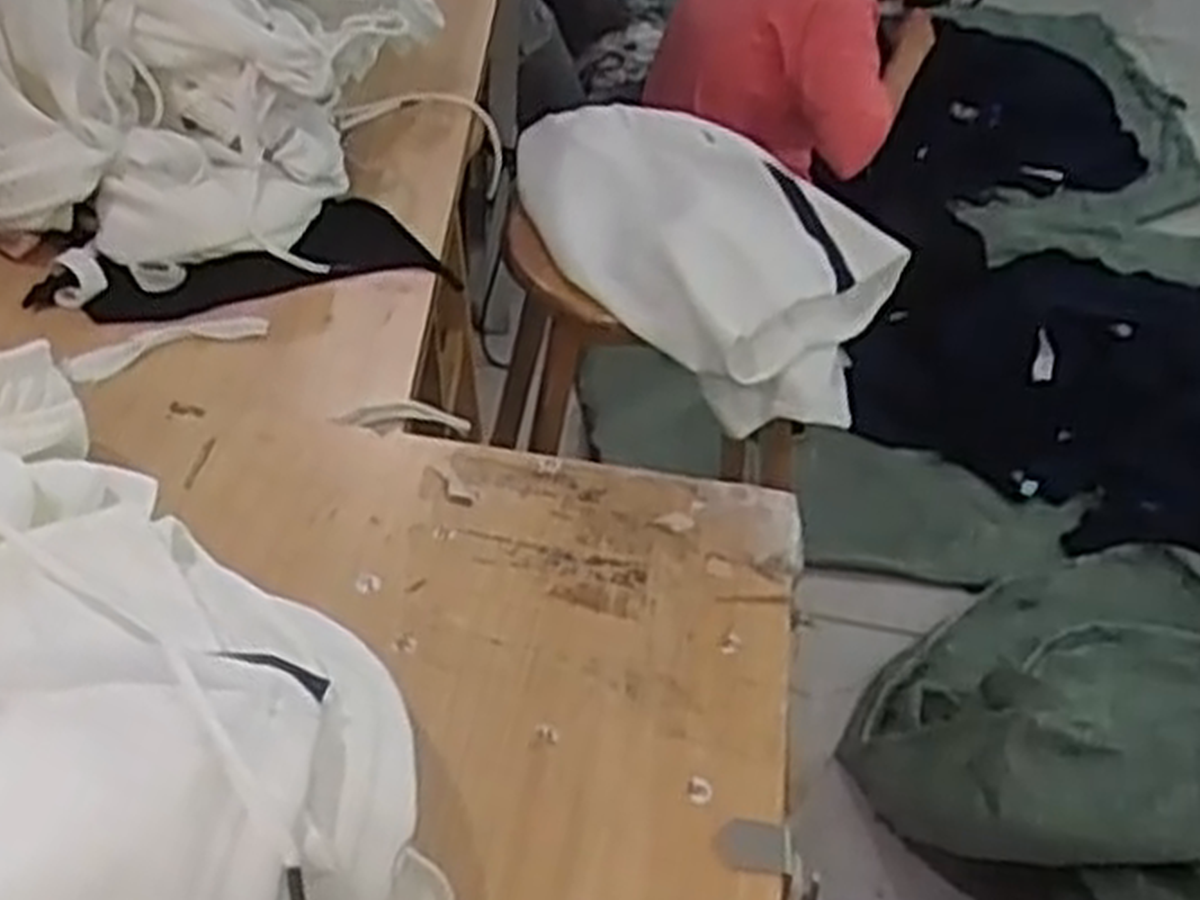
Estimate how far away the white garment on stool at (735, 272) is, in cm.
120.2
